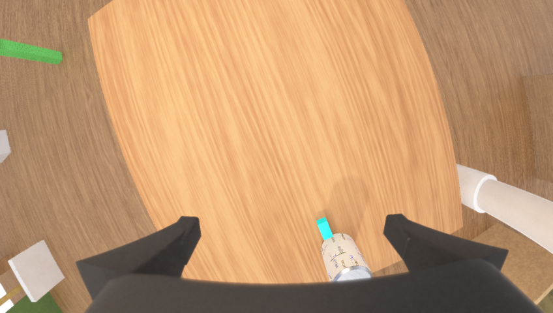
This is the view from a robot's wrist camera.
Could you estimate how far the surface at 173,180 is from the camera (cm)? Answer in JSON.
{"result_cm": 43.6}
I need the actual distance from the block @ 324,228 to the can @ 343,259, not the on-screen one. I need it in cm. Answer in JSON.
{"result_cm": 7.9}
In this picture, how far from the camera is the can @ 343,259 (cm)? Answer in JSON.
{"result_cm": 35.6}
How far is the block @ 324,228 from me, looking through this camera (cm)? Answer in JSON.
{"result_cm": 42.6}
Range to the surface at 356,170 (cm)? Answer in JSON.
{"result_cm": 42.9}
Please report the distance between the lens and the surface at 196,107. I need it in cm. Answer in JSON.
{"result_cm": 41.5}
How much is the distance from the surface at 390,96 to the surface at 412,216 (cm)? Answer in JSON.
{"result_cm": 24.3}
